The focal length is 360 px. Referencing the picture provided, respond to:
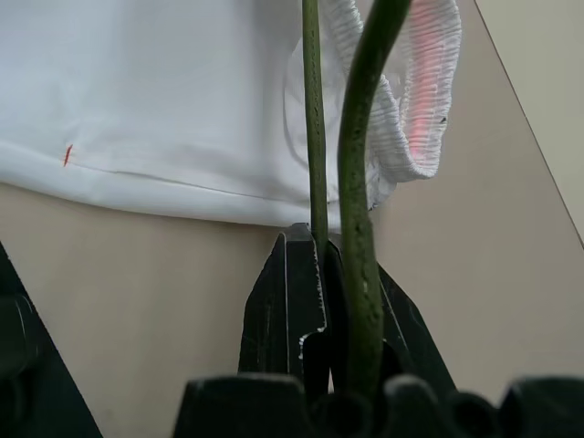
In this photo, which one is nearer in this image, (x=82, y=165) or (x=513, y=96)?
(x=82, y=165)

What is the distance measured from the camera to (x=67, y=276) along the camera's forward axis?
17.0cm

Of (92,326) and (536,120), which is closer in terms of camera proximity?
(92,326)

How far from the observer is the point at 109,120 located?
19.0 centimetres

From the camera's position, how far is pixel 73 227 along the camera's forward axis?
17.6cm

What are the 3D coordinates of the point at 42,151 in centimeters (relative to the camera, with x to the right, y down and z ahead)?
(-11.9, -3.2, 17.5)

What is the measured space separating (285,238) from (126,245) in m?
0.132

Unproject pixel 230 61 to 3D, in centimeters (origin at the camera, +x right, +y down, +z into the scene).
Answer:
(-3.5, -9.5, 22.0)

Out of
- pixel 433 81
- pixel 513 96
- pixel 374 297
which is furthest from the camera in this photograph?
pixel 513 96

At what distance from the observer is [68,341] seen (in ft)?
0.550

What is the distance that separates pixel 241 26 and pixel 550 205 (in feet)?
0.973

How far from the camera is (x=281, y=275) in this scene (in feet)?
0.227

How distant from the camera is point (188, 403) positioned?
47 millimetres

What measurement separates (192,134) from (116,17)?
8.0 centimetres

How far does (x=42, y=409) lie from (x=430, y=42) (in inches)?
9.22

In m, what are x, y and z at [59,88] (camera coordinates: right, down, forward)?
(-0.118, -0.066, 0.186)

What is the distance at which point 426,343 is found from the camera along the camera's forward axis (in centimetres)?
6.2

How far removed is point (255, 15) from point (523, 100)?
0.837 ft

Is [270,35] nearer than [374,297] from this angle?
No

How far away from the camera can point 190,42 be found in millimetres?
215

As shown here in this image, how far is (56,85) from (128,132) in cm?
4.3

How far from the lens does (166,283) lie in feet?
0.604

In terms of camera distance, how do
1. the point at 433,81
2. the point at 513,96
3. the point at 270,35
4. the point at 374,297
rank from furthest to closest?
the point at 513,96 → the point at 270,35 → the point at 433,81 → the point at 374,297
